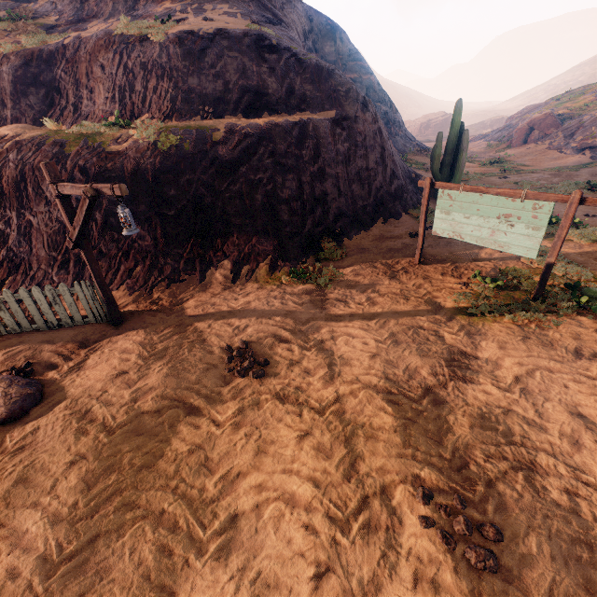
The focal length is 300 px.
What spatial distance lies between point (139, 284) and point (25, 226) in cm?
338

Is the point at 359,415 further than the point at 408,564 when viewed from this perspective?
Yes

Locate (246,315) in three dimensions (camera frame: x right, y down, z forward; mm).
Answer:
(-1067, 356, 6152)

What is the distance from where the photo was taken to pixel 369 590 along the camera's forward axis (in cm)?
257

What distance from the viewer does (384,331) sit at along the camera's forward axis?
578cm

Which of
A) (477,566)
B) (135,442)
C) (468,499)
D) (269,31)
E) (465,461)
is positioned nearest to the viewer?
(477,566)

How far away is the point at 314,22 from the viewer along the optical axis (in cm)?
2483

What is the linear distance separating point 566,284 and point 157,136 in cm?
1079

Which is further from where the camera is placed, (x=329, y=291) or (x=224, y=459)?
(x=329, y=291)

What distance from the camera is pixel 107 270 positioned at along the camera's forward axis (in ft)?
24.2

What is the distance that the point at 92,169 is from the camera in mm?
7754

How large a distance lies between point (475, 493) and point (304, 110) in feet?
41.8

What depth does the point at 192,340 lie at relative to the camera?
5508 millimetres

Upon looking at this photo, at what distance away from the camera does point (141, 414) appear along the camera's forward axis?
13.7ft

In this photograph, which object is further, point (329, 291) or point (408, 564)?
point (329, 291)

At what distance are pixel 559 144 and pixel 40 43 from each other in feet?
117

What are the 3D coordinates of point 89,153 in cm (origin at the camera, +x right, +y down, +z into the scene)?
(-559, -387, 797)

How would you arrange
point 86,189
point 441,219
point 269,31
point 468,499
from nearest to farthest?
point 468,499 → point 86,189 → point 441,219 → point 269,31

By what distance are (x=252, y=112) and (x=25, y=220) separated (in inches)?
308

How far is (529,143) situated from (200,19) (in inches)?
1211

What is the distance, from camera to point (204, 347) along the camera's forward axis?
5.30 m

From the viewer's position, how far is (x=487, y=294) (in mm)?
6723

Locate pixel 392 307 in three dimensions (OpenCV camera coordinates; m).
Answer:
(2.06, 0.19, 6.55)
